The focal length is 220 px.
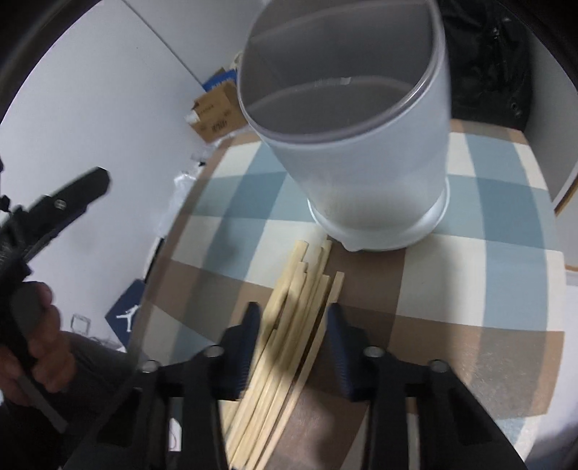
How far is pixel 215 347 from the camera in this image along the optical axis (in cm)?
7.9

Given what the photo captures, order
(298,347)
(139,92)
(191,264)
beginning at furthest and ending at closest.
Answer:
(139,92) > (191,264) > (298,347)

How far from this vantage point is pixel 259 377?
144mm

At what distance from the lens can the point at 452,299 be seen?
4.55 inches

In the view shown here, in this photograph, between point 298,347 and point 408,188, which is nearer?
point 408,188

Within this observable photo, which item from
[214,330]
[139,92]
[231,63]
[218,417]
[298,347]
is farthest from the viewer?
[231,63]

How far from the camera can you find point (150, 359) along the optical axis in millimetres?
198

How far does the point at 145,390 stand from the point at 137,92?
1.201m

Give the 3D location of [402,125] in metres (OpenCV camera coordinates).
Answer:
(0.037, -0.043, 0.061)

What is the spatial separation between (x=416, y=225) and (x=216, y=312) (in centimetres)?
17.6

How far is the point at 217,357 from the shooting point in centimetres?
7.4

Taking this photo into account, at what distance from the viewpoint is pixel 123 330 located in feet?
2.050

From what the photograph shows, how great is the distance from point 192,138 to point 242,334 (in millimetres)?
1225

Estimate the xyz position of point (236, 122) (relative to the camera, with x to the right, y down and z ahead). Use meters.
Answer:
(-0.286, -0.619, 0.921)

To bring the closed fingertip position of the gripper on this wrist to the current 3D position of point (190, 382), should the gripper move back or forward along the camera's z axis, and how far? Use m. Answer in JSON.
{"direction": "back", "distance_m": 0.070}

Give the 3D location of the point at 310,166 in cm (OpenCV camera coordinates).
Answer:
(0.6, -3.6, 9.1)

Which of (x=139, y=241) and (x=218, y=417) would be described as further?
(x=139, y=241)

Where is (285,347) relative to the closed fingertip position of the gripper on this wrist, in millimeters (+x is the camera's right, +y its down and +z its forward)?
(-8, 33, 19)

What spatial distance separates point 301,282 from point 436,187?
0.373 ft

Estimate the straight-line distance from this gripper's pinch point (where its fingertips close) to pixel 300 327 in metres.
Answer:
0.028

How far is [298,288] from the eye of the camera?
16.4 centimetres

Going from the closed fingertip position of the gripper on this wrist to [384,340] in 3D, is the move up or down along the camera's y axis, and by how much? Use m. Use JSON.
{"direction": "down", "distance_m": 0.020}

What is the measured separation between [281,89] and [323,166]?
68 mm

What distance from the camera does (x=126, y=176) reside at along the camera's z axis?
28.70 inches

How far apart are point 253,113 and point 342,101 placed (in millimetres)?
43

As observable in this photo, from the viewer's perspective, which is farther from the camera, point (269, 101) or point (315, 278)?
point (315, 278)

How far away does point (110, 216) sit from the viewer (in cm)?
69.6
